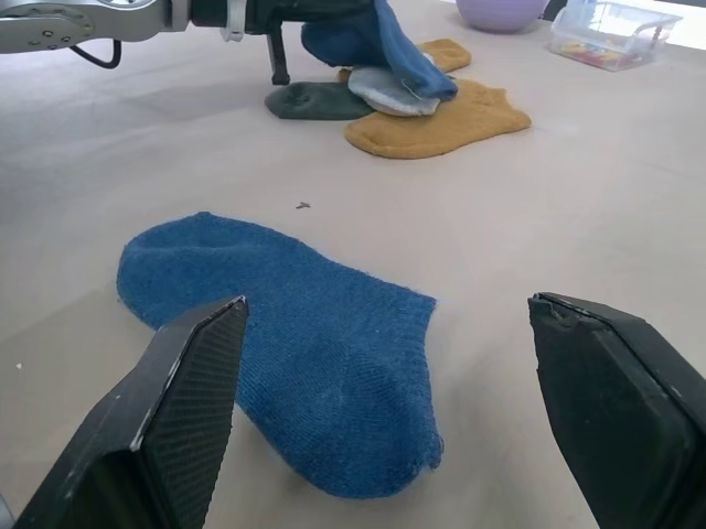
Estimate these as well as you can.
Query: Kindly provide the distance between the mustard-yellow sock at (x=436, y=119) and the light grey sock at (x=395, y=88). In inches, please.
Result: 1.6 inches
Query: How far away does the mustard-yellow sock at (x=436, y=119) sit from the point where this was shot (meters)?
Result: 0.327 meters
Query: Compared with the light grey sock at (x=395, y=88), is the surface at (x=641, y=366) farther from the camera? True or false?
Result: False
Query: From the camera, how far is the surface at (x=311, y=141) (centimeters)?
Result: 31.4 centimeters
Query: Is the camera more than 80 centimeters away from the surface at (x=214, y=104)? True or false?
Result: False
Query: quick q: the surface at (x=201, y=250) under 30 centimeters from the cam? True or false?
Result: True
